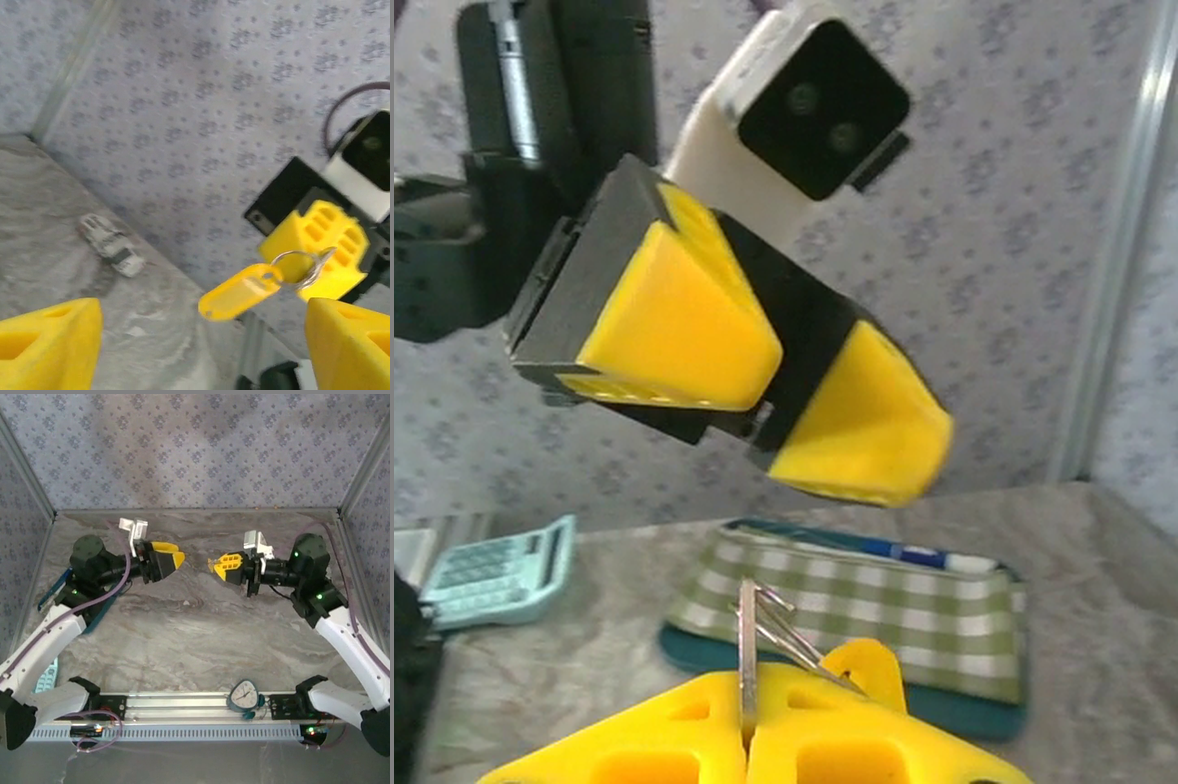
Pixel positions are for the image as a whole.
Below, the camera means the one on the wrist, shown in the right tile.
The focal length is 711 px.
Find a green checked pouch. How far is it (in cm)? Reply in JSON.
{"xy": [880, 604], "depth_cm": 65.5}
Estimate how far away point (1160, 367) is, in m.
0.772
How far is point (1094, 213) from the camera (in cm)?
77.4
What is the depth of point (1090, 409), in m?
0.869
